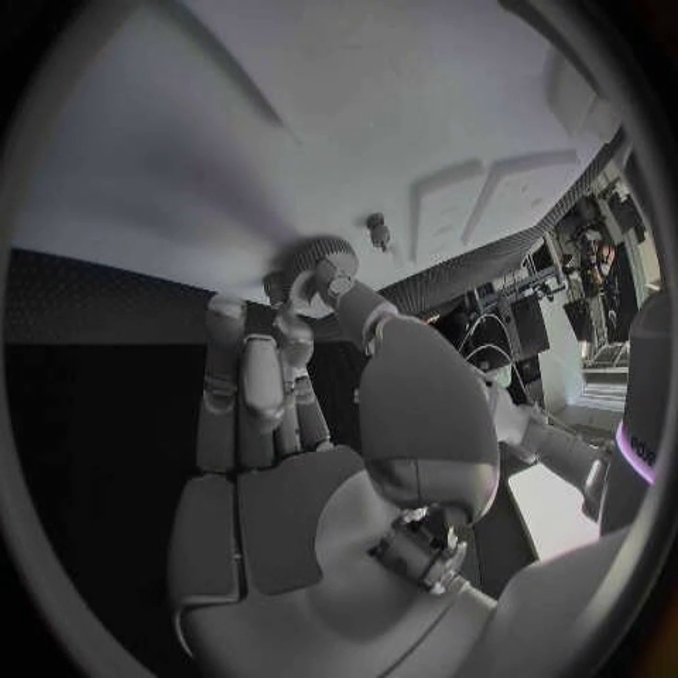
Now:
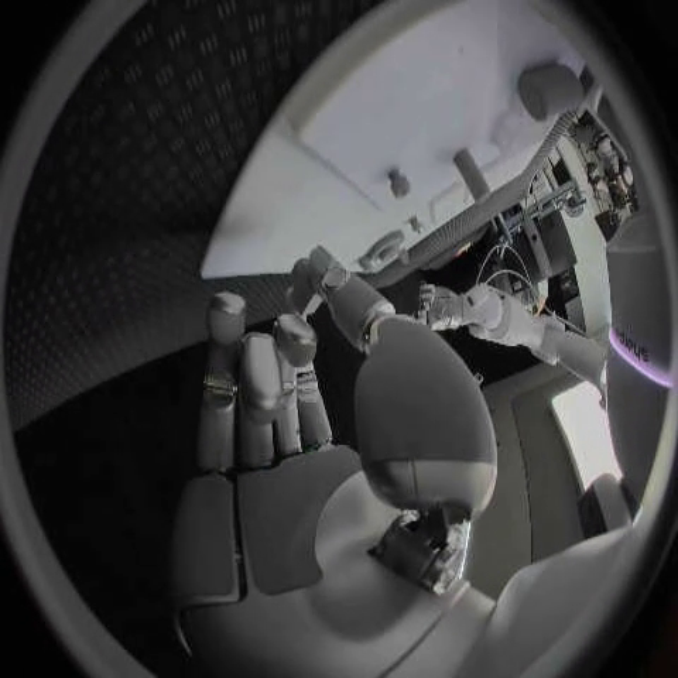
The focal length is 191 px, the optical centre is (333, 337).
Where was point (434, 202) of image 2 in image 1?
[423, 190]
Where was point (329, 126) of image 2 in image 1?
out of view
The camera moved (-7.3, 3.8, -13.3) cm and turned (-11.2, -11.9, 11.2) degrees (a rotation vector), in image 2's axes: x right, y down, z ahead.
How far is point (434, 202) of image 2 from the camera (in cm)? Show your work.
Match in image 1: (423, 190)
Lens distortion: too large to triangulate
Estimated depth ~ 20.1 cm
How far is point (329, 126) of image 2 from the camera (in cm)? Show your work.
Match in image 1: out of view, so can't triangulate
Estimated depth ~ 5.9 cm
